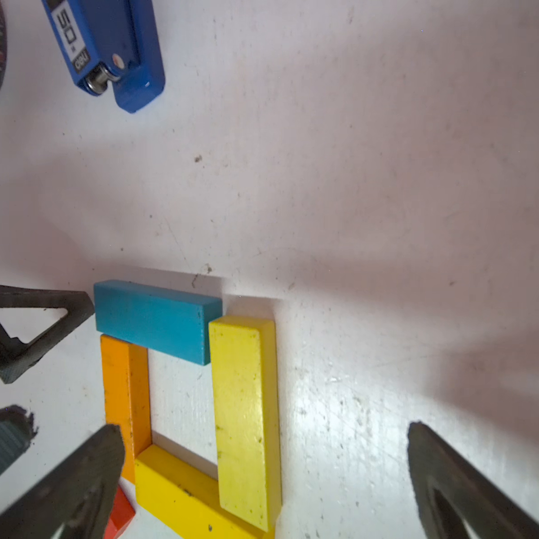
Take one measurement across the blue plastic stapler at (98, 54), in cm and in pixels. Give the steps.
Physical span ≈ 4.5 cm
Opposite edges: (65, 60), (158, 44)
Span in the image = sqrt((158 - 65)^2 + (60 - 44)^2) = 94 px
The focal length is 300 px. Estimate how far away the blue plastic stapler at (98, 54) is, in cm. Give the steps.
Distance = focal length * physical span / span in the image = 300 * 4.5 / 94 = 14.4 cm
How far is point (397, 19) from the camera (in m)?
0.106
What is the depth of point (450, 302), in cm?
10.7
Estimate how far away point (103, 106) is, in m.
0.190
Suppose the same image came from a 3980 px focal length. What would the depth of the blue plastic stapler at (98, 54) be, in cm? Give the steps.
Distance = focal length * physical span / span in the image = 3980 * 4.5 / 94 = 190.5 cm
